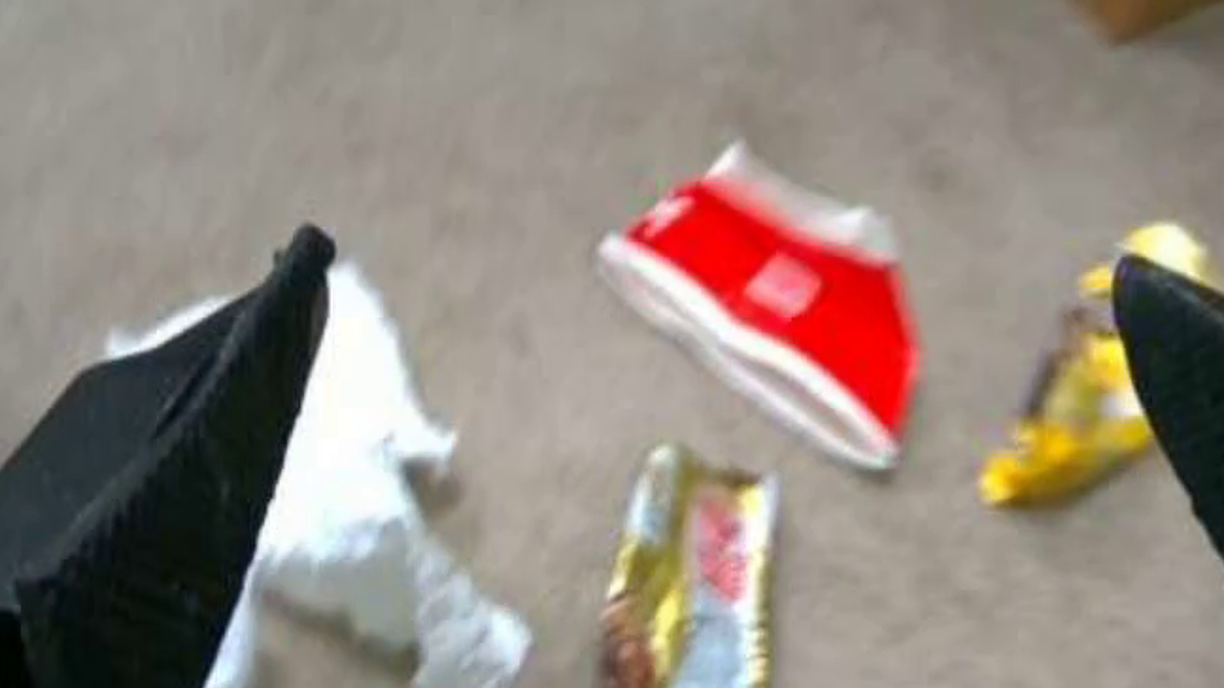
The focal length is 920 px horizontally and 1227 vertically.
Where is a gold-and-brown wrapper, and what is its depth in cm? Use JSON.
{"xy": [684, 668], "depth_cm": 30.9}
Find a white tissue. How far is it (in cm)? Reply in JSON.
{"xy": [350, 550], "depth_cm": 30.7}
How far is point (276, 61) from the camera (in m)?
0.504
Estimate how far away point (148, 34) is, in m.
0.503
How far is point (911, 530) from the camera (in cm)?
36.1
